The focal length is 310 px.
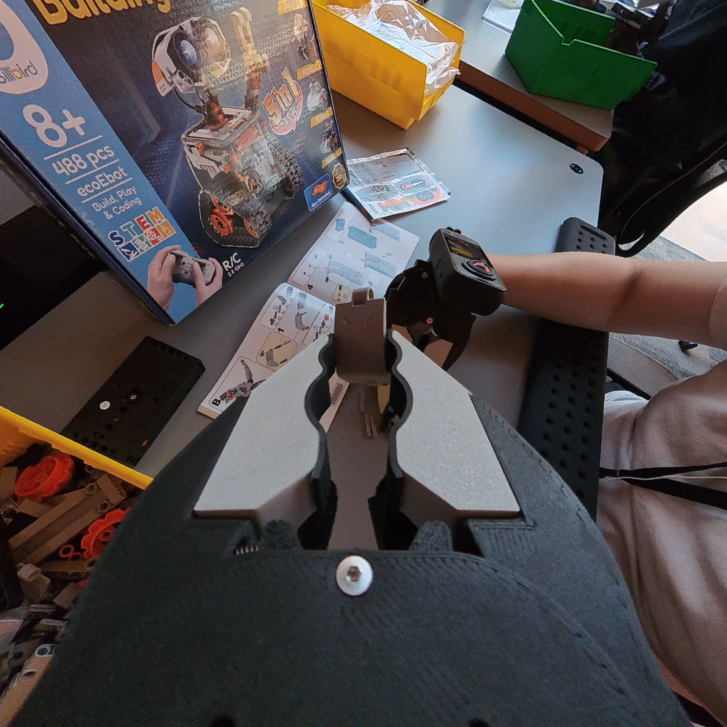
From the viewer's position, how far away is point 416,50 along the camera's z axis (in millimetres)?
533

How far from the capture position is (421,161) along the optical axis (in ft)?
1.79

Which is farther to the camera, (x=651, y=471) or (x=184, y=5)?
(x=651, y=471)

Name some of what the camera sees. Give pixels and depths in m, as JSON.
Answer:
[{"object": "large robot-kit box", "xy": [157, 138], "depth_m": 0.244}, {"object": "open instruction booklet", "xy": [314, 314], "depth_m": 0.352}, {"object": "green bin", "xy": [570, 59], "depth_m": 0.668}, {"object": "black battery block", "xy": [130, 397], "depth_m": 0.269}]

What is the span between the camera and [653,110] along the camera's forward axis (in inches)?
33.19

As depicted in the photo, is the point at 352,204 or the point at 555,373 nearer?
the point at 555,373

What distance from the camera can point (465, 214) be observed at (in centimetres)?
51.7

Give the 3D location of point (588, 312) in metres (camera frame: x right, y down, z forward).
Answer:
(0.299, -0.067, 0.405)

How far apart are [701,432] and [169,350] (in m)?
0.54

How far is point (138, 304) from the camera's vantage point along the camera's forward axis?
0.32 metres

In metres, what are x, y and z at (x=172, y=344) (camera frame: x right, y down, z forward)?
(-0.200, -0.020, 0.319)

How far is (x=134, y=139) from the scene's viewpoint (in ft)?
0.76

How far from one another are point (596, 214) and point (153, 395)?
2.639 ft

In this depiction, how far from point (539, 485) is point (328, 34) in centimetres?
73.6

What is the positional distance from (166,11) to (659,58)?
3.818 feet

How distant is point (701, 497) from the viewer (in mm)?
286

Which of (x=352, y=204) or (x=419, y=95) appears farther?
(x=419, y=95)

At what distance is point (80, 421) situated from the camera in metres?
0.25
